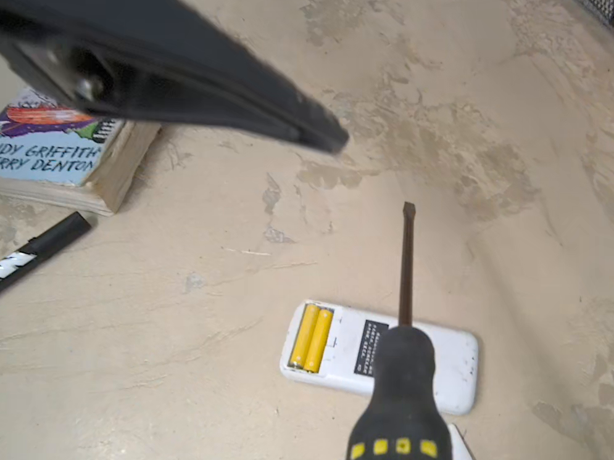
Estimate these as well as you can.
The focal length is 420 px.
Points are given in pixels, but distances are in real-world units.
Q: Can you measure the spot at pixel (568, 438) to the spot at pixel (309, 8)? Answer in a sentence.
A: The segment joining the spot at pixel (568, 438) and the spot at pixel (309, 8) has a length of 497 mm.
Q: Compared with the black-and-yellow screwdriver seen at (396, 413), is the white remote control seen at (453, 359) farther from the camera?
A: Yes
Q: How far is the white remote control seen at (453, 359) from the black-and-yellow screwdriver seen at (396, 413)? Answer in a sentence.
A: The black-and-yellow screwdriver seen at (396, 413) lies at a distance from the white remote control seen at (453, 359) of about 202 mm.
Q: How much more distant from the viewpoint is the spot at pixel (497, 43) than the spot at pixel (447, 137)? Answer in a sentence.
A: Taking the spot at pixel (447, 137) as the reference, the spot at pixel (497, 43) is farther away by 71 mm.
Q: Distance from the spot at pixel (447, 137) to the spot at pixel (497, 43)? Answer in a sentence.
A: From the spot at pixel (497, 43) to the spot at pixel (447, 137) it is 163 mm.
